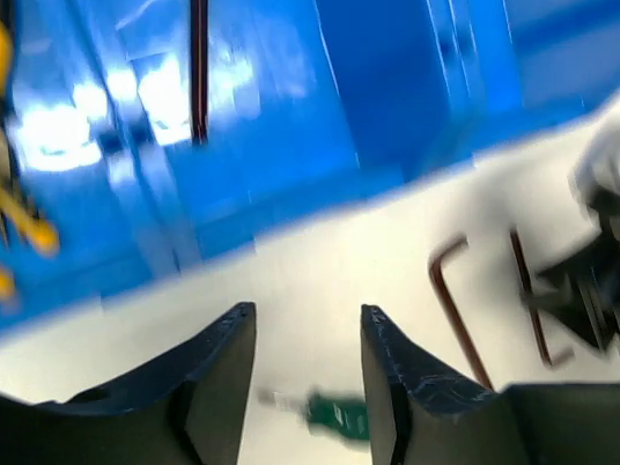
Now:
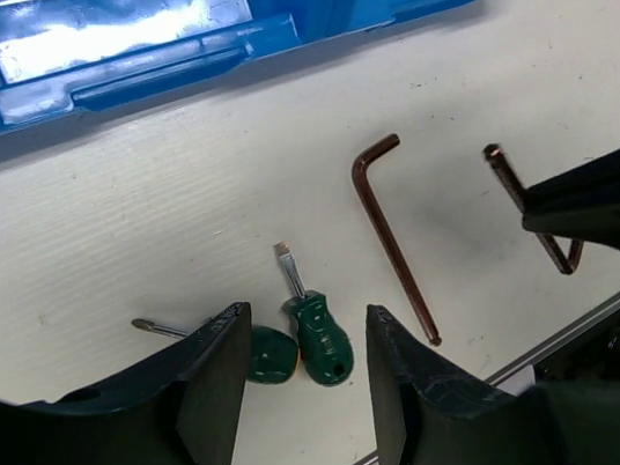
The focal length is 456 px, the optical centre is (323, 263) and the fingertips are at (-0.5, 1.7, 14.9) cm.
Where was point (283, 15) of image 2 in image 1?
[393, 166]
